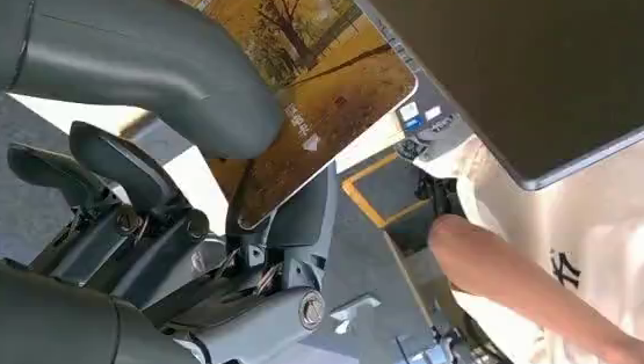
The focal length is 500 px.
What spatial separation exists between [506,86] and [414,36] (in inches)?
2.68

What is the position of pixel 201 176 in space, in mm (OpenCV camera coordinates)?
(-128, -5, 523)

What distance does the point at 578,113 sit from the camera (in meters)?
0.198

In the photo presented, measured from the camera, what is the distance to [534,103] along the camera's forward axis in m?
0.210

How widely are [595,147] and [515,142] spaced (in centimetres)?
2.7

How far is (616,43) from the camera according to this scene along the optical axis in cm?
21.3

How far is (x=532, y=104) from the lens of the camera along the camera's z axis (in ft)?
0.689

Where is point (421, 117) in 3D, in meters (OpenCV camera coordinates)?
(0.095, -0.062, 0.499)

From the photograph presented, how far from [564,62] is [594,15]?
1.17 inches

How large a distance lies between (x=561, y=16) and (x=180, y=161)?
1.157 feet

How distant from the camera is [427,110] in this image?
49.1 centimetres

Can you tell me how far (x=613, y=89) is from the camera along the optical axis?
0.198 meters

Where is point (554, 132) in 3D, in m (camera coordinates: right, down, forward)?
(0.086, -0.018, 0.197)

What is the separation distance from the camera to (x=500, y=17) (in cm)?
25.4

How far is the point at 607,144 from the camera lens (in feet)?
0.605

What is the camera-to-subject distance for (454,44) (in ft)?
0.838
